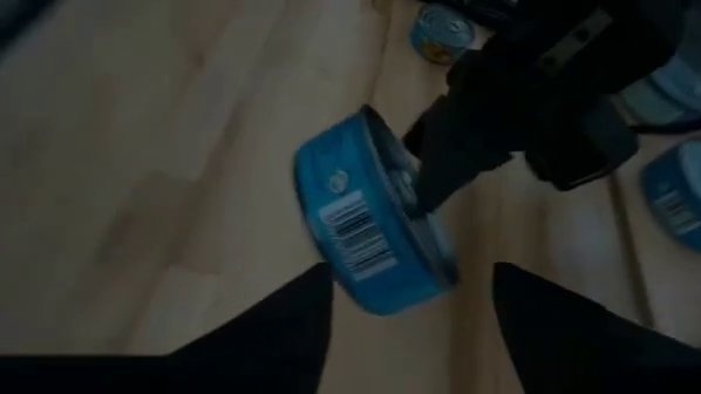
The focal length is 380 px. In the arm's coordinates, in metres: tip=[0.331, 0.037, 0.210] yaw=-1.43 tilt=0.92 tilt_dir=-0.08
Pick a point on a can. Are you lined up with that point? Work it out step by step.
Can: at (369, 217)
Going straight down, the gripper lands at: (380, 310)
Error right in the picture ≈ -0.011 m
Error up in the picture ≈ 0.025 m
Picture right, in the arm's axes = (cos(yaw), sin(yaw)) = (cos(-1.43), sin(-1.43)) = (0.140, -0.990)
Picture up, in the arm's axes = (-sin(yaw), cos(yaw)) = (0.990, 0.140)
Move = error right * picture right + error up * picture up = -0.011 * (0.140, -0.990) + 0.025 * (0.990, 0.140) = (0.023, 0.014) m
Target = tip + move = (0.331, 0.037) + (0.023, 0.014) = (0.354, 0.051) m
Distance to move = sqrt(0.023^2 + 0.014^2) = 0.027 m
Lined up (within 0.02 m)? 0.027 >= 0.02, so no
